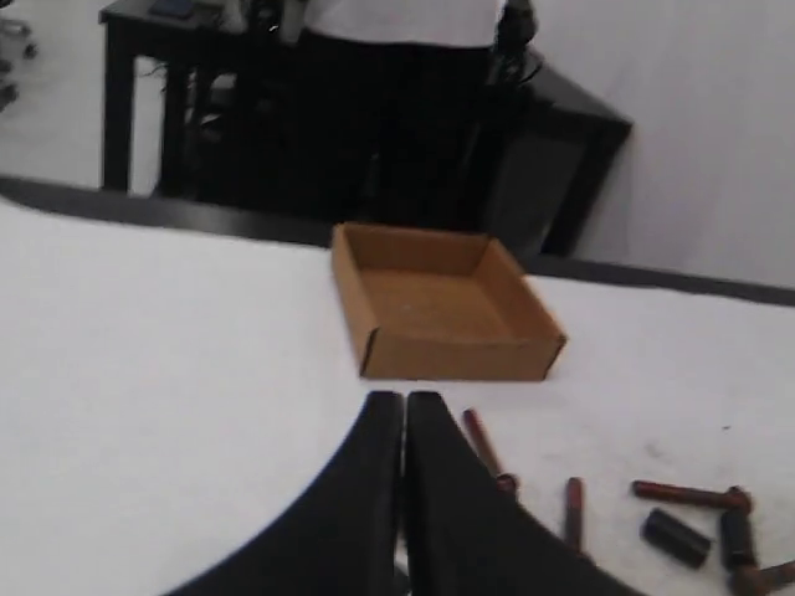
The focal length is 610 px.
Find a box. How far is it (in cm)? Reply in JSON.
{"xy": [451, 356], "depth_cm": 42.8}
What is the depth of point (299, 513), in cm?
7.5
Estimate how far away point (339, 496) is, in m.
0.08
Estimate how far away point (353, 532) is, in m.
0.07
